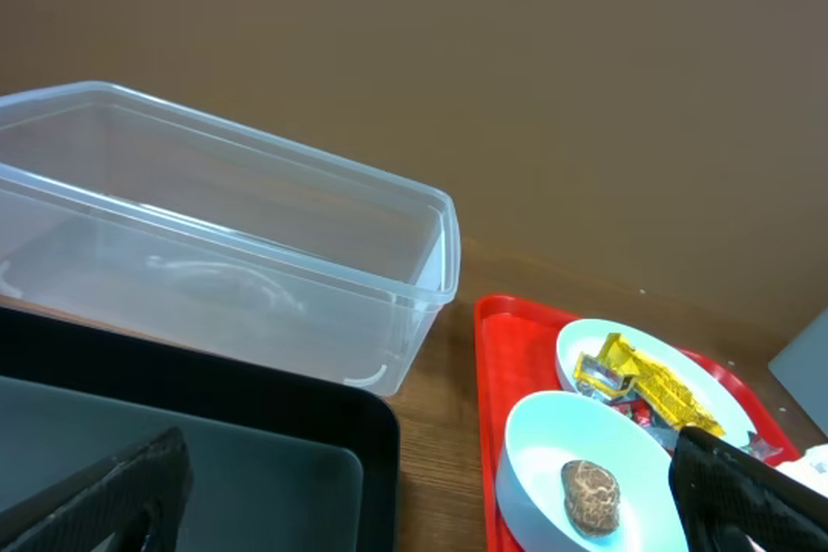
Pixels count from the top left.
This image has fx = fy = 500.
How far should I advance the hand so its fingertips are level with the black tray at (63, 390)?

5.5 in

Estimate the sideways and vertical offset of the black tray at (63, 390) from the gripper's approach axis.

7.9 in left / 3.9 in down

